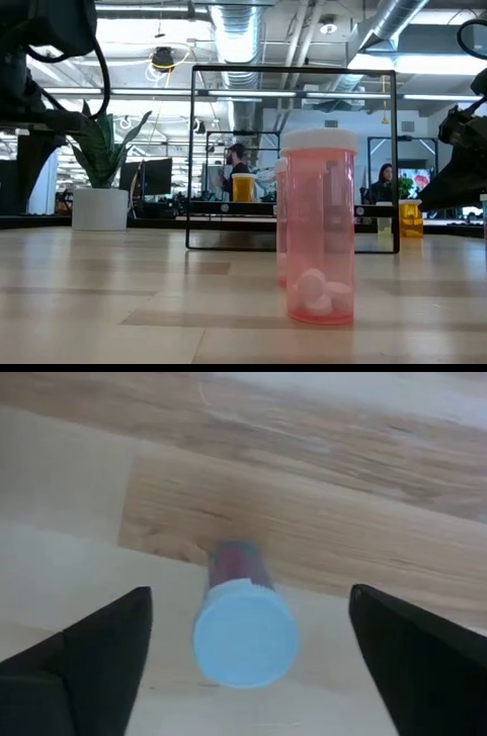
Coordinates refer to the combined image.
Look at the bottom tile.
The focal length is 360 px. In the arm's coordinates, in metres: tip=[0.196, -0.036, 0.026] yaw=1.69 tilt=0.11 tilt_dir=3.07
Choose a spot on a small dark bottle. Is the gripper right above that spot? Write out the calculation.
Small dark bottle: pixel (242, 614)
Spot straight below the gripper: (251, 602)
Gap right in the picture ~ -0.005 m
Gap up in the picture ~ 0.008 m (measured parallel to the ground, though from here the point appears below the landing spot)
Picture right, in the arm's axes = (cos(yaw), sin(yaw)) = (cos(1.69), sin(1.69)) = (-0.119, 0.993)
Picture up, in the arm's axes = (-sin(yaw), cos(yaw)) = (-0.993, -0.119)
Move = gap right * picture right + gap up * picture up = -0.005 * (-0.119, 0.993) + 0.008 * (-0.993, -0.119) = (-0.007, -0.006) m
New position = tip + move = (0.196, -0.036) + (-0.007, -0.006) = (0.189, -0.042) m
Length of the move = sqrt((-0.007)**2 + (-0.006)**2) = 0.009 m
Lined up (within 0.02 m)? 0.009 < 0.02, so yes
